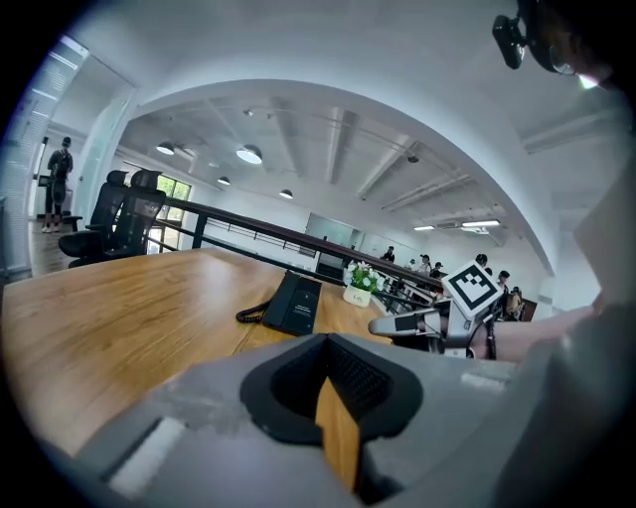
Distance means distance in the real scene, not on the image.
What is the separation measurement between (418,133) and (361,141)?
2621 millimetres

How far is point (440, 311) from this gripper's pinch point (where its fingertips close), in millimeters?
164

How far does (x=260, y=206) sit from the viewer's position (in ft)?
16.973

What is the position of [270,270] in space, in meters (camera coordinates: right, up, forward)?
(-0.269, -0.072, 0.790)

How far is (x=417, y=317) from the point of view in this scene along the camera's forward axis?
6.80 inches

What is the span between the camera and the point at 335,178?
16.392ft

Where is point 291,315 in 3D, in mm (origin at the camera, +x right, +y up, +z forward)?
(-71, -144, 355)

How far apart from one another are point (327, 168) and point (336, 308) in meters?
5.039

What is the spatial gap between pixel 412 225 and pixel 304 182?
4.650m

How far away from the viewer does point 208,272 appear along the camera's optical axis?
1.631ft

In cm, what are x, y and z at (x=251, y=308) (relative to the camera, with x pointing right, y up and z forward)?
(-19.5, -14.6, 39.4)

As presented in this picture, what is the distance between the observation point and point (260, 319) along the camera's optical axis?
1.151 feet

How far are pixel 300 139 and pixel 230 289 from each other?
4393mm

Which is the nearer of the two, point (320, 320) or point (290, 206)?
point (320, 320)

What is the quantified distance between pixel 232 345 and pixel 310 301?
0.229m

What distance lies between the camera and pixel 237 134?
3114mm

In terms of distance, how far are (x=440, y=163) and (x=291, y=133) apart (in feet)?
11.835

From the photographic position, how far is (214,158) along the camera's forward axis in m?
3.969

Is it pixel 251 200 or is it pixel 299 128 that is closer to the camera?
pixel 299 128

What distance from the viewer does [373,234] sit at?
17.906 ft

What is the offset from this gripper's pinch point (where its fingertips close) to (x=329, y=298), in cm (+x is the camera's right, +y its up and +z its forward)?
(3.3, -13.1, 54.8)

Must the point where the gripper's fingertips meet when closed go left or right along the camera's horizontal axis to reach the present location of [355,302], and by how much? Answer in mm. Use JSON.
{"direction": "right", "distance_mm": 150}

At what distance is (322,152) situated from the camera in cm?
376.5

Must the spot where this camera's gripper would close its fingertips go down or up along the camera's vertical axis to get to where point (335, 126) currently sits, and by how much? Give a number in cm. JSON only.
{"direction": "up", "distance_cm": 285.2}

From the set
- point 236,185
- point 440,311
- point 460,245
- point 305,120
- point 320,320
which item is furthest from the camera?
point 236,185

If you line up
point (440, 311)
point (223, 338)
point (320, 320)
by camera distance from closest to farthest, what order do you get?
point (440, 311) → point (223, 338) → point (320, 320)

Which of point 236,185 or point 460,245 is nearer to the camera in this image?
point 460,245
